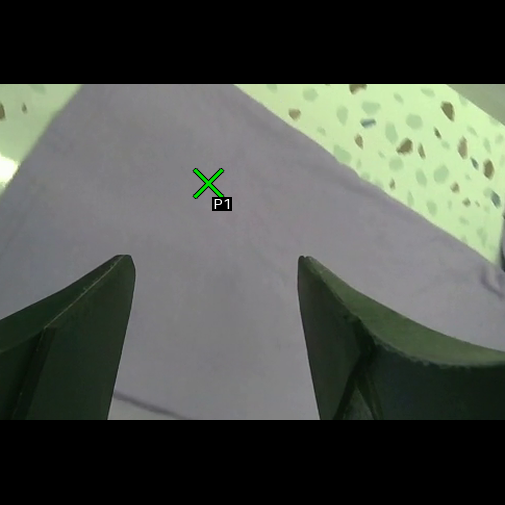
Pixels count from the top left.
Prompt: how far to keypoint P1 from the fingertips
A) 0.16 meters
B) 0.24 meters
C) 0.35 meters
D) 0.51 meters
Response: A

